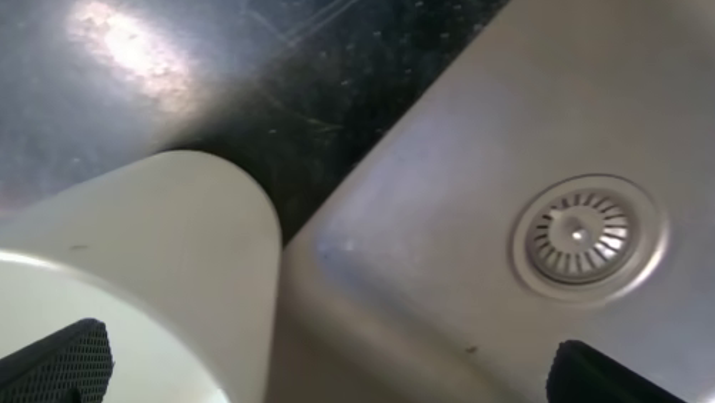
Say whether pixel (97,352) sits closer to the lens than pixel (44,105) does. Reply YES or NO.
YES

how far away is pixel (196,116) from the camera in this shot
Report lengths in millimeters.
152

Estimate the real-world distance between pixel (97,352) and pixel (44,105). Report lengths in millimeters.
101

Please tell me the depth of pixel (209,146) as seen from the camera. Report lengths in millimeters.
157

